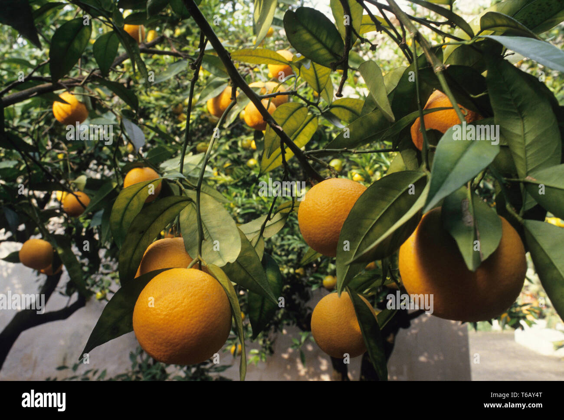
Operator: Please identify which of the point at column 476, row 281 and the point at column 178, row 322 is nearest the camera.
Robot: point at column 476, row 281
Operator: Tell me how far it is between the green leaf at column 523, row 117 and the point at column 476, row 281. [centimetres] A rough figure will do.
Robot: 11
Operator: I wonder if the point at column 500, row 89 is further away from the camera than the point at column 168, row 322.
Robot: No
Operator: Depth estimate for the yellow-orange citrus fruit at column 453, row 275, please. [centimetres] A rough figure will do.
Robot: 27
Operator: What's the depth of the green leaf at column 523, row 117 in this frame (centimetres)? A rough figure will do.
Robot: 27
